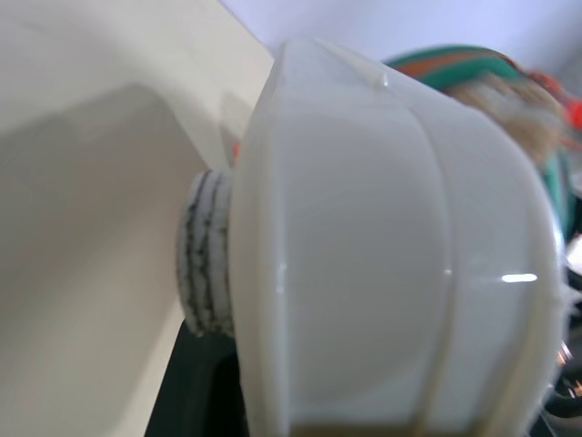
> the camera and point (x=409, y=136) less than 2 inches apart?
no
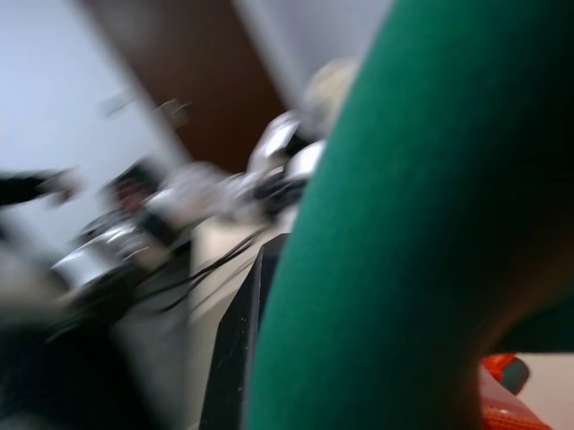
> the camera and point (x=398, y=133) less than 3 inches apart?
yes
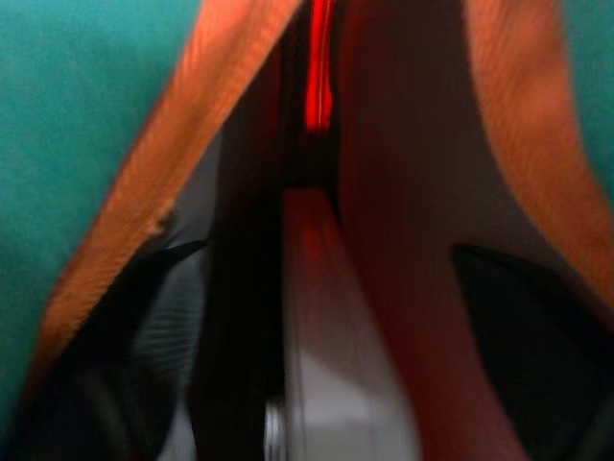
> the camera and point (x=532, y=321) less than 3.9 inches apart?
yes
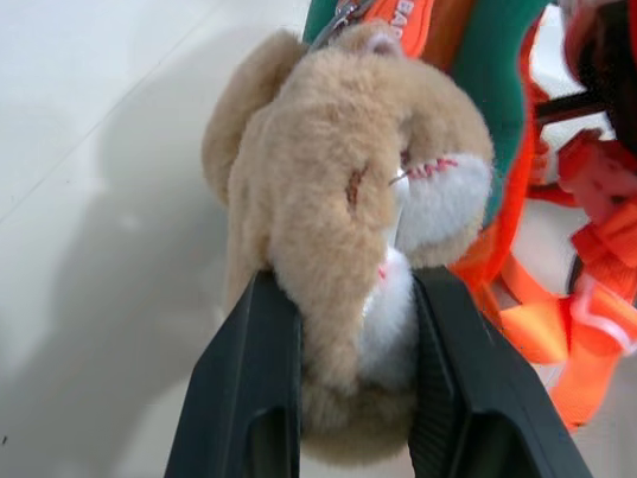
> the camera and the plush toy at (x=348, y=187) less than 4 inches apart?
yes
